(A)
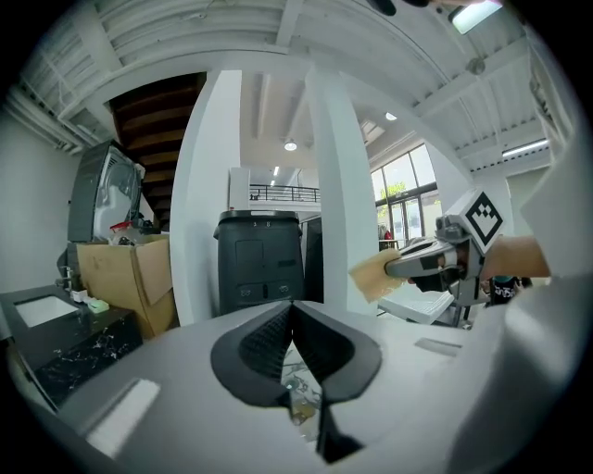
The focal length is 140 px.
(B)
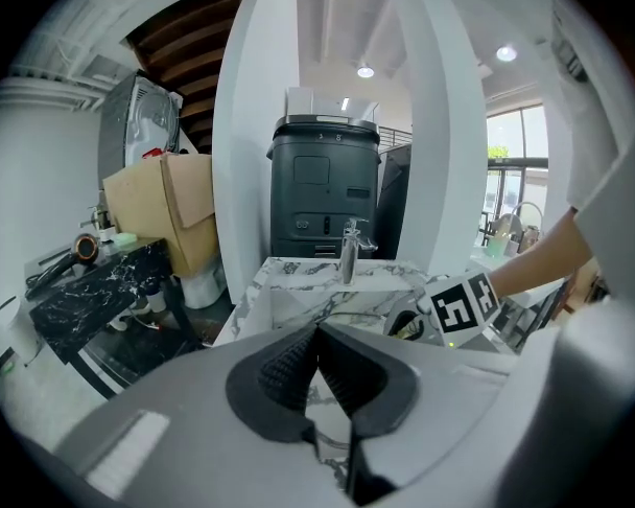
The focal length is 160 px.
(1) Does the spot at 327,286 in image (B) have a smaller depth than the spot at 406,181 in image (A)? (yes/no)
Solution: Yes.
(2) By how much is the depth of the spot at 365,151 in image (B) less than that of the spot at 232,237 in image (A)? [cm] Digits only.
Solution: 13.4
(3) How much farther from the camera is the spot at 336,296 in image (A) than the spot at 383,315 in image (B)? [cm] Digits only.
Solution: 25.5
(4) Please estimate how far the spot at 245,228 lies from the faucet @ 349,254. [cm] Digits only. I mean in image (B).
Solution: 61.3
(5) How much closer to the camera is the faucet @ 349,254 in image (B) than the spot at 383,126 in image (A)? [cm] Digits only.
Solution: 346.6
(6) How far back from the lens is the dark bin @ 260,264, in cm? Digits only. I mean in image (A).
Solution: 80.0
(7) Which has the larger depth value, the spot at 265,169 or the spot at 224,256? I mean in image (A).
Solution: spot at 265,169
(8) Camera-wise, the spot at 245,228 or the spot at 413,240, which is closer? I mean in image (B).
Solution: spot at 413,240
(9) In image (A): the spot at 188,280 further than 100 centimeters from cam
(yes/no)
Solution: No.
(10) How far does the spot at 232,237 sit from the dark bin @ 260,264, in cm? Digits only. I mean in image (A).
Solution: 23.0
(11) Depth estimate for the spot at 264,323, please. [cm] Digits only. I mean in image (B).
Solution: 32.9
